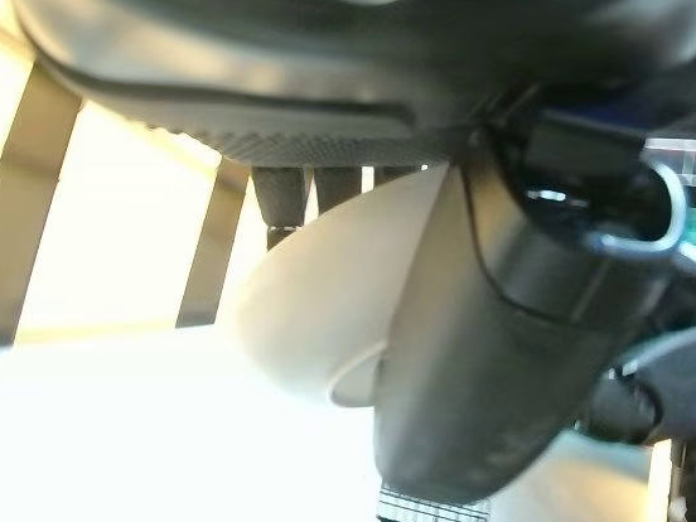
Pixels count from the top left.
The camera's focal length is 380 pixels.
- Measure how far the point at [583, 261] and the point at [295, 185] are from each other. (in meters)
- 0.093 m
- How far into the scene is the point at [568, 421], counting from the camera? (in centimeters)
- 7.1 cm
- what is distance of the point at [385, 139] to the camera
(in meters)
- 0.069 m
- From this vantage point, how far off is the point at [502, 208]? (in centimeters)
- 5.5 cm
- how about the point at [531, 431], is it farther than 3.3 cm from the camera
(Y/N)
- Y
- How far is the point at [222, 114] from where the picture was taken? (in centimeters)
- 6.4 cm
